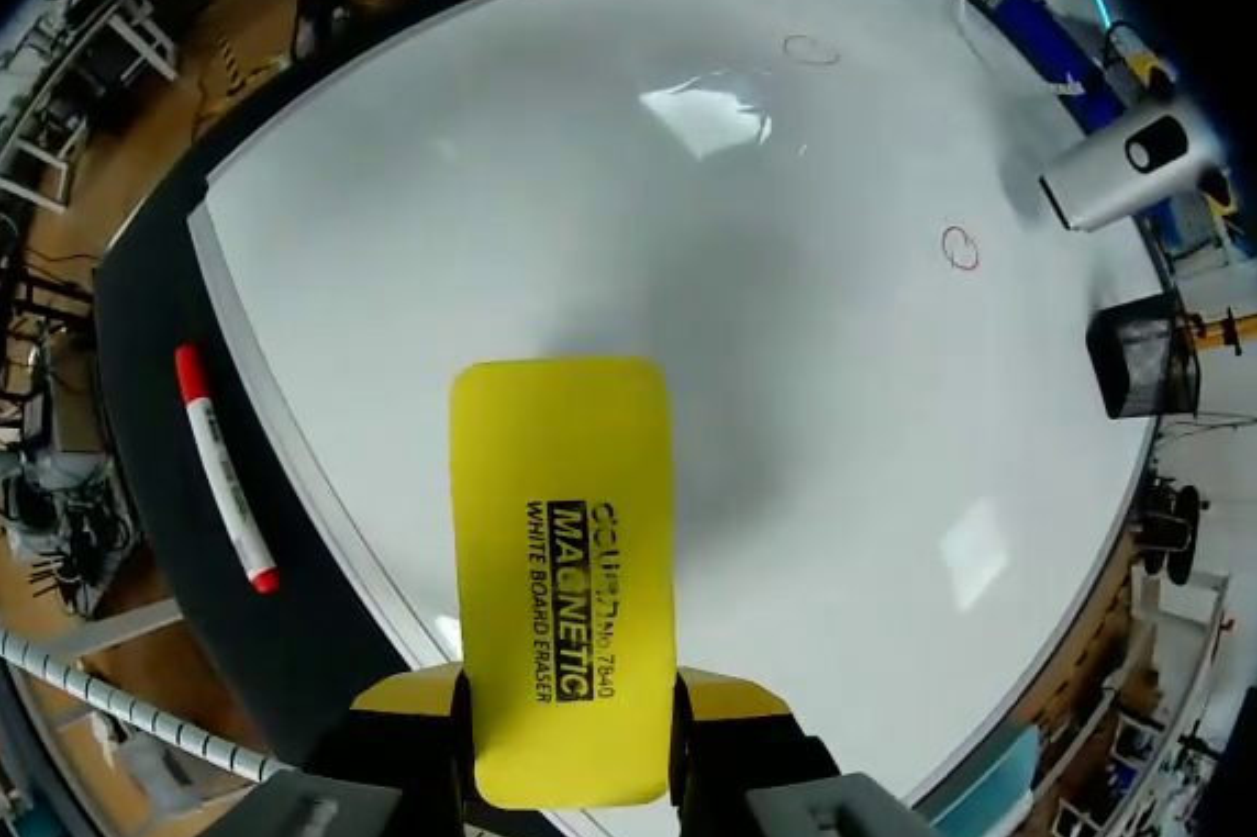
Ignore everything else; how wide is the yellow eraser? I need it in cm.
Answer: 4.2 cm
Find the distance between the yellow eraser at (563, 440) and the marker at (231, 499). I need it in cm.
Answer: 18.8 cm
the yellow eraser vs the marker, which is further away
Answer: the marker
